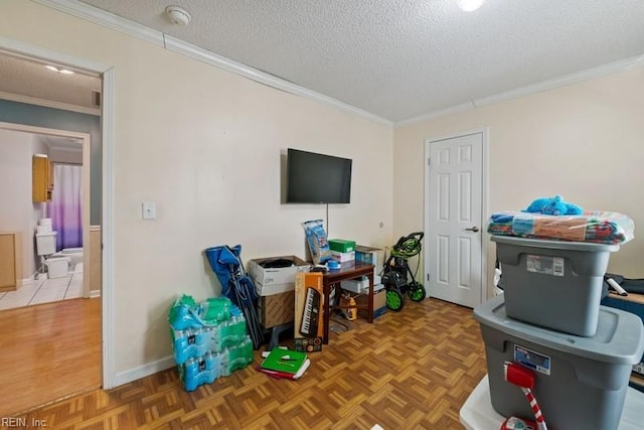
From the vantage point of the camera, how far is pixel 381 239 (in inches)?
154

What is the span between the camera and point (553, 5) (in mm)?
1655

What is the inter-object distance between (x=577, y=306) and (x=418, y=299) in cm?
290

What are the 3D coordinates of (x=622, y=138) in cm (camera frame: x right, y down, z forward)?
(264, -67, 232)

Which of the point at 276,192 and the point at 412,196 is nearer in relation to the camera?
the point at 276,192

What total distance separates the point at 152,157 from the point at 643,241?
404cm

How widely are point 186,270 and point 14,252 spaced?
141 inches

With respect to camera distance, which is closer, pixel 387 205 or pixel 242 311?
pixel 242 311

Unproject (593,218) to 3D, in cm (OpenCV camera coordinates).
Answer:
(77, 1, 75)

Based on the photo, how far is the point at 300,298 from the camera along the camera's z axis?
232 centimetres

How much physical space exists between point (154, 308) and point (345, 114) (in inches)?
114

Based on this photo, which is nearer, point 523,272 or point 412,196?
point 523,272

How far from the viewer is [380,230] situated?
12.8 ft

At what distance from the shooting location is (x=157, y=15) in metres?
1.80

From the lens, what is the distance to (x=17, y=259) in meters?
3.74

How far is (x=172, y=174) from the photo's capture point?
6.86 ft

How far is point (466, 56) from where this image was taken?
7.34ft

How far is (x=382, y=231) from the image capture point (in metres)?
3.93

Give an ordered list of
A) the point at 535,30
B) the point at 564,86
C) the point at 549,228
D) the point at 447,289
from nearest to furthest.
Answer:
the point at 549,228 → the point at 535,30 → the point at 564,86 → the point at 447,289

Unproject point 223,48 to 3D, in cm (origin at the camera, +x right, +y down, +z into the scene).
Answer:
(-80, -136, 217)

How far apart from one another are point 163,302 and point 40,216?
4.85 metres

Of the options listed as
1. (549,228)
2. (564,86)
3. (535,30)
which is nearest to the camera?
(549,228)

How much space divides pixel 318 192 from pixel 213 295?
146 cm
